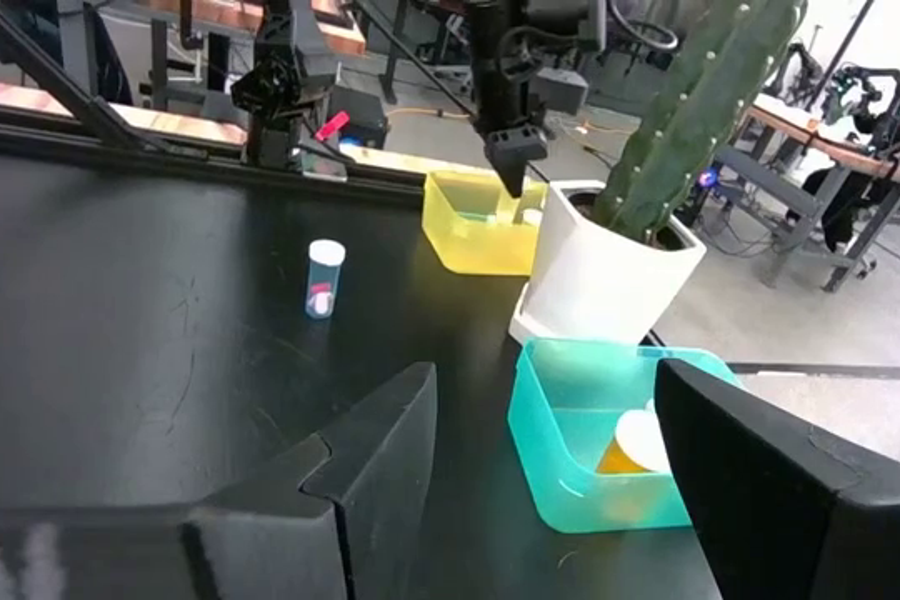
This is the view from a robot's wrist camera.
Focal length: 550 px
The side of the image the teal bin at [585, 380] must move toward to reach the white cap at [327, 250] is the left.
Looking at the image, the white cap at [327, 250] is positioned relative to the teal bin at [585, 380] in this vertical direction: up.
